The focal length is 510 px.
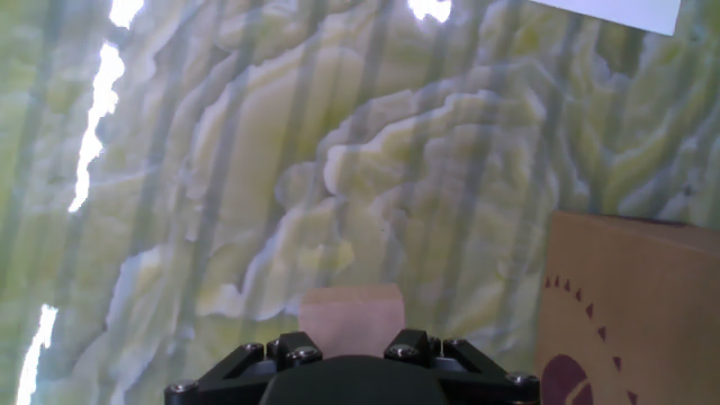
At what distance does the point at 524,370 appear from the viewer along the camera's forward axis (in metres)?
0.324

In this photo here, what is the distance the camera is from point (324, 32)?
1.039ft

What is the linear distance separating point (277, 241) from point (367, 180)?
6.8 centimetres

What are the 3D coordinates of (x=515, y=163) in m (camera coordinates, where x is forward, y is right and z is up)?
(0.321, 0.096, 0.022)

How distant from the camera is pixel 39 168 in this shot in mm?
314

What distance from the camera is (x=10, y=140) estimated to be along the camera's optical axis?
0.313 m

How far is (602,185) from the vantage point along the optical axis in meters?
0.323

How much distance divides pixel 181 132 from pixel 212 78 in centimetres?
3.8

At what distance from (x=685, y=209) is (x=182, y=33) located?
33.4 centimetres

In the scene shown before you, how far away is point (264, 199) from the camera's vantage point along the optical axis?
1.043 ft

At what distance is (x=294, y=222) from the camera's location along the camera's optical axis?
0.319 meters

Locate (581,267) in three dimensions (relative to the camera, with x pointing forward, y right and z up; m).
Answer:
(0.269, 0.115, -0.036)

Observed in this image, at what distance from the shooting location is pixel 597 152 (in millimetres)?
322

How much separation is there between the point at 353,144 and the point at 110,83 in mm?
154

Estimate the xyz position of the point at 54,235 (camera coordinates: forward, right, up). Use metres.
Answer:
(0.316, -0.191, -0.023)

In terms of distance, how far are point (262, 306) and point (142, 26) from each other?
0.188 m

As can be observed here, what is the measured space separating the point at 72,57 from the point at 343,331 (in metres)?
0.258

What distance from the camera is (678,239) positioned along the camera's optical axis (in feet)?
0.689
